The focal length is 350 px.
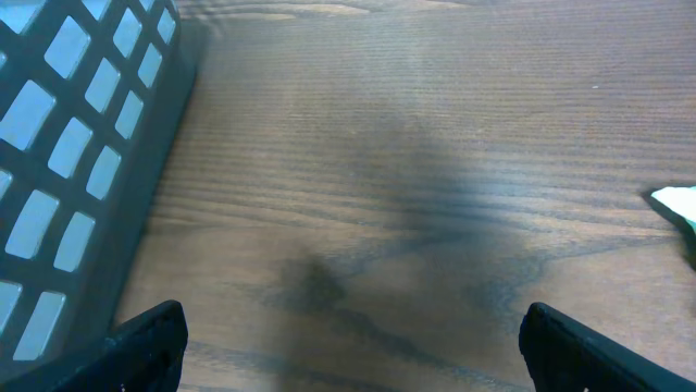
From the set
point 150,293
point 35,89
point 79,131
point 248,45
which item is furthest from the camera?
point 248,45

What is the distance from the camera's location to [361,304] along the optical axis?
17.6cm

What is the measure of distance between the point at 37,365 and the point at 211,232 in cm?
9.1

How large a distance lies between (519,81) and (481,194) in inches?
3.37

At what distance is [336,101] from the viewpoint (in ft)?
0.767

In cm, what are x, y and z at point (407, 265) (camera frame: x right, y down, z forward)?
(2.9, 3.5, 18.1)

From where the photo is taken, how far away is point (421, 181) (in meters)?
0.201

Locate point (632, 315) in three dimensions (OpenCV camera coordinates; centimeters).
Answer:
(12.8, 5.4, 15.9)

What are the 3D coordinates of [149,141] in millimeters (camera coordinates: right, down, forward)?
(-118, -33, 207)

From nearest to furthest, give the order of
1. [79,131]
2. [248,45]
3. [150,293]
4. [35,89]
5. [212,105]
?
[35,89] < [79,131] < [150,293] < [212,105] < [248,45]

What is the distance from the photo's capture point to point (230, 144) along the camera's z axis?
229 millimetres

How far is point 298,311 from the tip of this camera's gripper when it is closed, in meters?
0.090

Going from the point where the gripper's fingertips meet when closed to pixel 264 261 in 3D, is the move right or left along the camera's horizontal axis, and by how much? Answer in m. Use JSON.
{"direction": "left", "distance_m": 0.045}

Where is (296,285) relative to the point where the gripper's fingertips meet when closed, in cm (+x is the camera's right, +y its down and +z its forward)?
(-2.7, 1.3, 8.9)

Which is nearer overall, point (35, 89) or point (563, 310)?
point (35, 89)

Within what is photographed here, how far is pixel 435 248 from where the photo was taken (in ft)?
0.600

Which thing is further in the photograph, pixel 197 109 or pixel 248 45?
pixel 248 45

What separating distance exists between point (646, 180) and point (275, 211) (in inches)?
7.92

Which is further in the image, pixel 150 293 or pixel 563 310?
pixel 150 293

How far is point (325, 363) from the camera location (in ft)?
0.546

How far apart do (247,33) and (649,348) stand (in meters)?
0.312

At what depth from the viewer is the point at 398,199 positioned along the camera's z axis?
0.648 ft

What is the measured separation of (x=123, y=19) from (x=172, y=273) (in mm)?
135

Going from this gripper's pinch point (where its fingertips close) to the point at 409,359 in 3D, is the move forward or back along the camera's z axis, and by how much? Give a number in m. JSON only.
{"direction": "forward", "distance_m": 0.067}

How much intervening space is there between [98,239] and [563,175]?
24.3 cm

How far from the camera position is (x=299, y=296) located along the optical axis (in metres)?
0.181

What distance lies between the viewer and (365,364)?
0.538 feet
